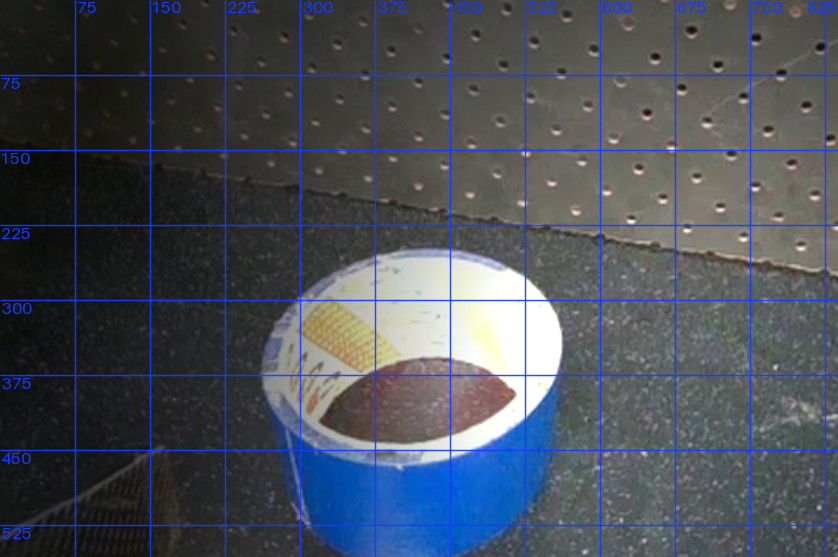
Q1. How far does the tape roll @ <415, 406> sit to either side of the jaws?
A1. Approximately 45 millimetres left.

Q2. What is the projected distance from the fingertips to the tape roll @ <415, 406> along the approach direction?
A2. 135 millimetres more.

